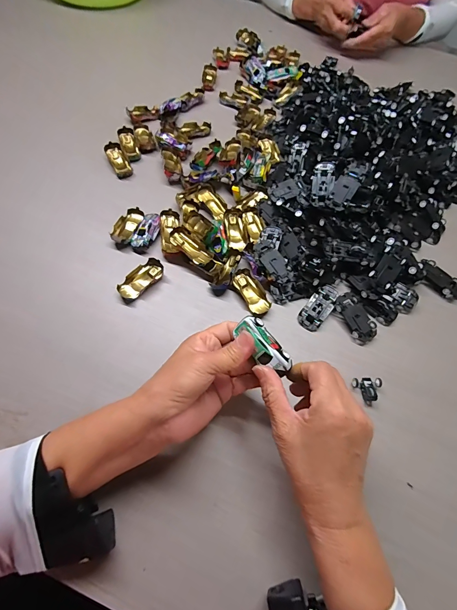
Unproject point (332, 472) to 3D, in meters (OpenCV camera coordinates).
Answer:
(0.079, 0.127, 0.234)

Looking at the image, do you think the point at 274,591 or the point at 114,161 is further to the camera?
the point at 114,161

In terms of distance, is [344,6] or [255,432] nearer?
[255,432]

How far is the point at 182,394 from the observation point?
0.850 ft

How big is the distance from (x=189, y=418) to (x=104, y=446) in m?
0.071

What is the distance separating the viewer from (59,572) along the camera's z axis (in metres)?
0.261

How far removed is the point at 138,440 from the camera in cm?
26.0

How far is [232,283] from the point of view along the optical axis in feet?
1.353

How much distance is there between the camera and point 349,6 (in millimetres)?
687

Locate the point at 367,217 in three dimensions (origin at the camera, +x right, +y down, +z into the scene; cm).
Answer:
(20.4, -12.8, 46.2)

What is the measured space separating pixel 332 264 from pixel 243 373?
210 mm

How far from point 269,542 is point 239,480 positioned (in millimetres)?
57

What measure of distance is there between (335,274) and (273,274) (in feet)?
0.295

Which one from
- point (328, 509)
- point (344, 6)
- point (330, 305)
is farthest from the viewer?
point (344, 6)

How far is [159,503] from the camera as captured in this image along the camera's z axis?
0.960 feet

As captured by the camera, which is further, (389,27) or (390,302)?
(389,27)

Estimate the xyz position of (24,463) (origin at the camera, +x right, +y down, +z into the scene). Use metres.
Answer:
(-0.161, 0.125, 0.244)

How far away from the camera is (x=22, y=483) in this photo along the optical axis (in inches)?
9.13

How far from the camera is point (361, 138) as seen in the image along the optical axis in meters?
0.489

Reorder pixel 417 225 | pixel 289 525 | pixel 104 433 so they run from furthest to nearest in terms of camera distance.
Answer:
pixel 417 225, pixel 289 525, pixel 104 433

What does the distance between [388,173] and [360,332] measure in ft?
0.810

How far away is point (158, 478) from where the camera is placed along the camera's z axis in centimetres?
30.3

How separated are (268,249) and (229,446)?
0.249 metres
